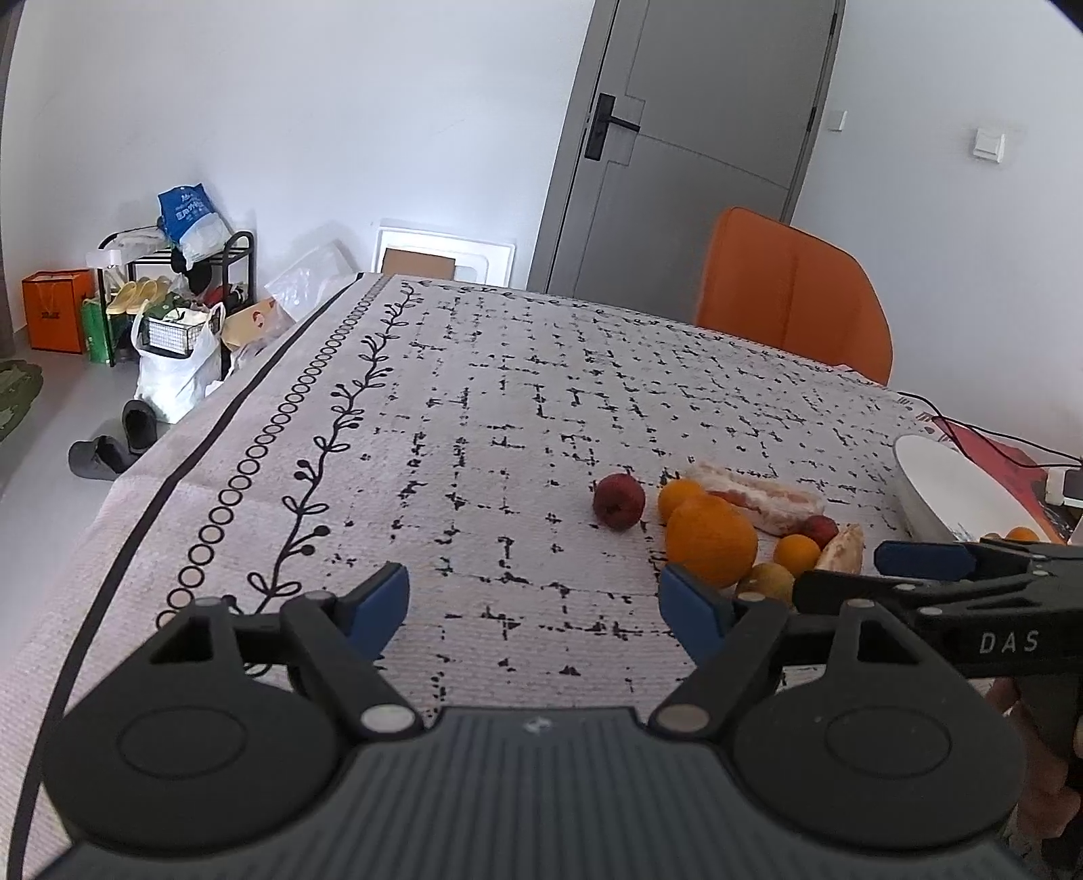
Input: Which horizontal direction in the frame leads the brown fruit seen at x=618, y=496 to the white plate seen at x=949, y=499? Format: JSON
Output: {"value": "right"}
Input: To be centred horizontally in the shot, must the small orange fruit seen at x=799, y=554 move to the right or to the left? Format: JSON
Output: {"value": "left"}
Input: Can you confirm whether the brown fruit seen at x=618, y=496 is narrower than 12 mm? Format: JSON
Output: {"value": false}
